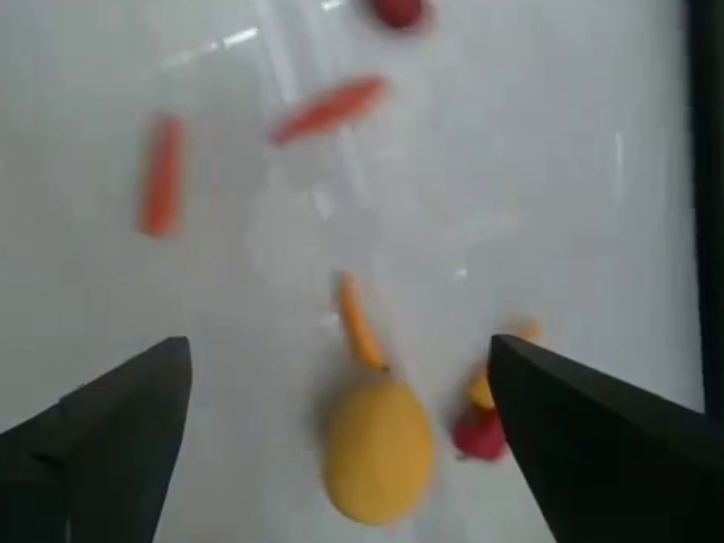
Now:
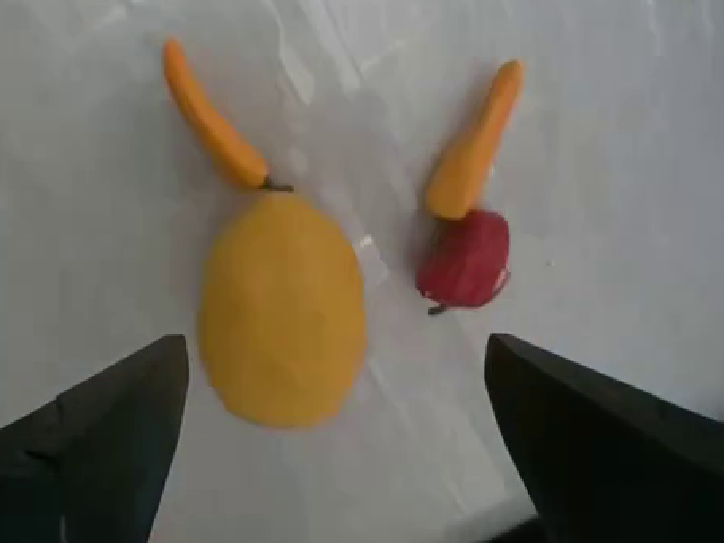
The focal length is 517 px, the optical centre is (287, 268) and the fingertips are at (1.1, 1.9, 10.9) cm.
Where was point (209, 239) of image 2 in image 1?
[347, 390]
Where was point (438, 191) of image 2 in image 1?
[478, 388]
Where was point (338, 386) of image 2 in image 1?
[410, 505]
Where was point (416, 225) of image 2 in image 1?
[456, 401]
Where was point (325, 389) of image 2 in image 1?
[404, 506]
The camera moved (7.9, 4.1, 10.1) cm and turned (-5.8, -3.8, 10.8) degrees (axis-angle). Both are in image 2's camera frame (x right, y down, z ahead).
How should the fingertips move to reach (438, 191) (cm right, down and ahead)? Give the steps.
Same point in image 1: (478, 388)
Lens distortion: small
With the camera's turn undone = (478, 388) rotated by (5.8, 3.8, -10.8) degrees = (529, 295)
Shift in y = 295 - 191 = 104 px
Pixels from centre = 295 - 268 = 27 px
Depth = (focal length * move down - pixels from centre * move ahead) / shift = (517 * 4.1 - 27 * 10.1) / 104 = (2119.7 - 272.7) / 104 = 1847 / 104 = 17.8 cm
Right of the camera = (x - centre x) * depth / focal length = (438 - 287) * 17.8 / 517 = 5.2 cm
Down from the camera = (y - centre y) * depth / focal length = (191 - 268) * 17.8 / 517 = -2.7 cm
From the fingertips = (right, down, depth) - fingertips = (5.2, -2.7, 17.8) - (1.1, 1.9, 10.9) = (4.1, -4.6, 6.9) cm
Between the fingers? no
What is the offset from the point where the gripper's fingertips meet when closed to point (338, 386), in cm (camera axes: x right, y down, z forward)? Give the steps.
Same point in image 1: (410, 505)
Lens distortion: small
With the camera's turn undone = (410, 505) rotated by (5.8, 3.8, -10.8) degrees = (478, 419)
Shift in x = 478 - 338 = 140 px
Pixels from centre = 478 - 287 = 191 px
Depth = (focal length * move right - pixels from centre * move ahead) / shift = (517 * 7.9 - 191 * 10.1) / 140 = (4084.3 - 1929.1) / 140 = 2155.2 / 140 = 15.4 cm
Right of the camera = (x - centre x) * depth / focal length = (338 - 287) * 15.4 / 517 = 1.5 cm
Down from the camera = (y - centre y) * depth / focal length = (386 - 268) * 15.4 / 517 = 3.5 cm
From the fingertips = (right, down, depth) - fingertips = (1.5, 3.5, 15.4) - (1.1, 1.9, 10.9) = (0.4, 1.6, 4.5) cm
Between the fingers? no
